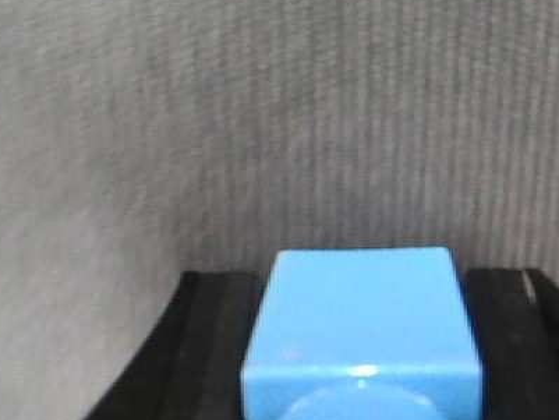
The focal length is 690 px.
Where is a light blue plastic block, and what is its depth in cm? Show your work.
Location: (363, 371)
Edge pixels: (241, 371), (481, 371)
Apparent size = 481 - 241 = 240 px
Actual size: about 2.8 cm
Distance = focal length * actual size / apparent size = 690 * 2.8 / 240 = 8.0 cm
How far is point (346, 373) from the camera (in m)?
0.081
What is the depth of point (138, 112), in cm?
10.7
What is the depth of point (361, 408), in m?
0.078
